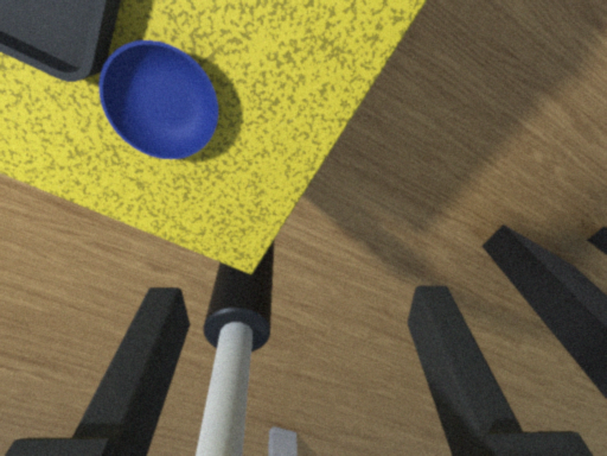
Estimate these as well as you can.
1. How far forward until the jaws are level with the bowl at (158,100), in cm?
23.0 cm more.
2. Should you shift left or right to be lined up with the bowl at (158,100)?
That's left.
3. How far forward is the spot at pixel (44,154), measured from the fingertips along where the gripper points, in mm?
Approximately 230 mm.
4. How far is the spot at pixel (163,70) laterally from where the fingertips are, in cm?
That's 11.9 cm left.
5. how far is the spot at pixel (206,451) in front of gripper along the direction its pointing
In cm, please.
About 5.0 cm along the axis.
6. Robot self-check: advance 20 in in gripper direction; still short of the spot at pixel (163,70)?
No.
